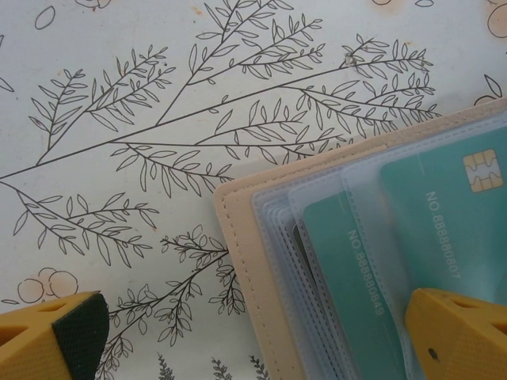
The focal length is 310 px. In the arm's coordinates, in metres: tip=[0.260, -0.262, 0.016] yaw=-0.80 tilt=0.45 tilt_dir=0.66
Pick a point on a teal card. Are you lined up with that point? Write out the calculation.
Teal card: at (367, 321)
Where the gripper would land: (255, 297)
Gap right in the picture ≈ 0.033 m
Gap up in the picture ≈ -0.006 m
Picture right, in the arm's axes = (cos(yaw), sin(yaw)) = (cos(-0.80), sin(-0.80)) = (0.697, -0.717)
Picture up, in the arm's axes = (-sin(yaw), cos(yaw)) = (0.717, 0.697)
Move = gap right * picture right + gap up * picture up = 0.033 * (0.697, -0.717) + (-0.006) * (0.717, 0.697) = (0.019, -0.028) m
Goal = tip + move = (0.260, -0.262) + (0.019, -0.028) = (0.279, -0.290) m
Distance to move = sqrt(0.019^2 + (-0.028)^2) = 0.034 m
Lined up (within 0.02 m)? 0.034 >= 0.02, so no
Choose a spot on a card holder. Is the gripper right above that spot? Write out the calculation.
Card holder: at (370, 176)
Where the gripper would land: (255, 297)
Gap right in the picture ≈ 0.034 m
Gap up in the picture ≈ 0.038 m
Picture right, in the arm's axes = (cos(yaw), sin(yaw)) = (cos(-0.80), sin(-0.80)) = (0.697, -0.717)
Picture up, in the arm's axes = (-sin(yaw), cos(yaw)) = (0.717, 0.697)
Move = gap right * picture right + gap up * picture up = 0.034 * (0.697, -0.717) + 0.038 * (0.717, 0.697) = (0.051, 0.002) m
Goal = tip + move = (0.260, -0.262) + (0.051, 0.002) = (0.311, -0.260) m
Distance to move = sqrt(0.051^2 + 0.002^2) = 0.051 m
Lined up (within 0.02 m)? 0.051 >= 0.02, so no
